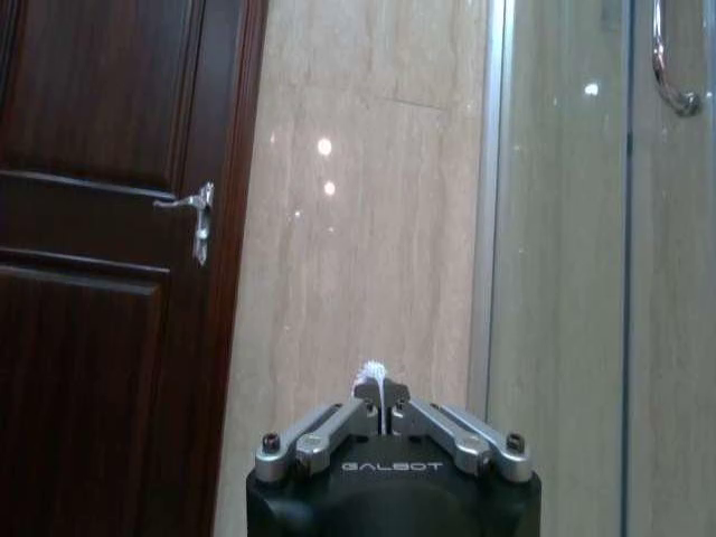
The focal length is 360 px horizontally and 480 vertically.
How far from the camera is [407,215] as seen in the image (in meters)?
0.792

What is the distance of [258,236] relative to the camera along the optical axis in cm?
76.5

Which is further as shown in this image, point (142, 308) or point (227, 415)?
point (142, 308)

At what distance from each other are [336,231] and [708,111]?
0.586 m

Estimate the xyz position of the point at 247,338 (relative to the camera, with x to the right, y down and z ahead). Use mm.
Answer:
(-236, 95, 746)

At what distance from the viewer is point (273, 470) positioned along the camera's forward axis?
11.8 centimetres

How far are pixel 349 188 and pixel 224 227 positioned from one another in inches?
10.75

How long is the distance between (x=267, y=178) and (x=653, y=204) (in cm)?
66.0

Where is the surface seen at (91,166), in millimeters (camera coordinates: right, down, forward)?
(-644, -200, 846)

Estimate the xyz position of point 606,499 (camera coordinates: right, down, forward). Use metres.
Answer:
(0.279, 0.189, 0.402)

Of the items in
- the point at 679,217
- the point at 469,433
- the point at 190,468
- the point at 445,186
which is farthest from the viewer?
the point at 445,186

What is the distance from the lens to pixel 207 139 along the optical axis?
34.29 inches

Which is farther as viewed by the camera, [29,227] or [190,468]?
[29,227]

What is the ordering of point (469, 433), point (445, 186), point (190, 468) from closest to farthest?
point (469, 433), point (190, 468), point (445, 186)

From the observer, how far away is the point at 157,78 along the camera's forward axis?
2.868 feet

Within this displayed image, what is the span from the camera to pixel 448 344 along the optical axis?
0.775m

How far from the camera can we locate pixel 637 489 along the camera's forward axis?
1.207ft

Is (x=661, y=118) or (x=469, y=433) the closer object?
(x=469, y=433)

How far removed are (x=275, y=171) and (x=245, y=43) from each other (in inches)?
8.86

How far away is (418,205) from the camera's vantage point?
0.796m

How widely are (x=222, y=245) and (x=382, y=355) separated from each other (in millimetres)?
378

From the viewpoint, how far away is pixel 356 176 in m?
0.791
